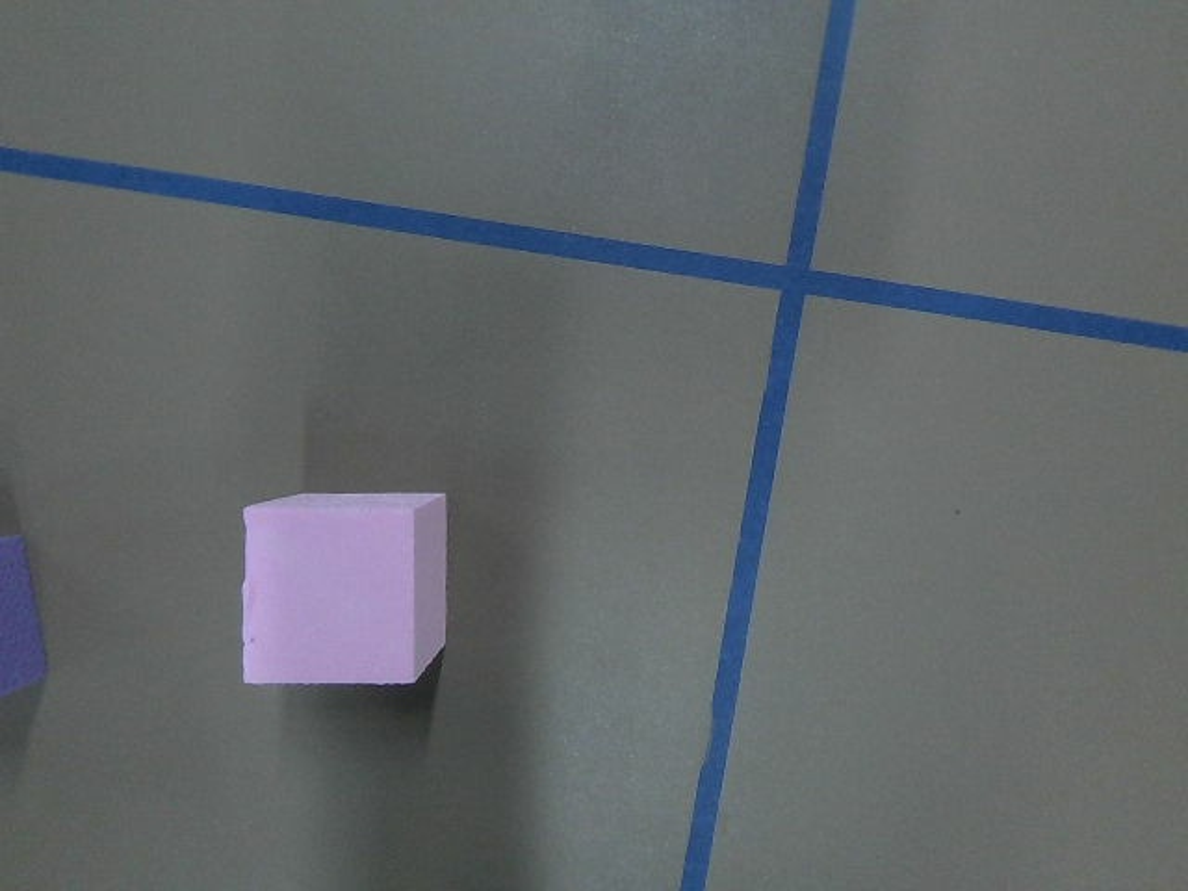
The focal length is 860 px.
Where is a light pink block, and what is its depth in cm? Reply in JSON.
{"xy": [344, 589], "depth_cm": 29.5}
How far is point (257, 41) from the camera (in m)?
0.353
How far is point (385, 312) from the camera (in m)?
0.357
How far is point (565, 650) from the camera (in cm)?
36.3
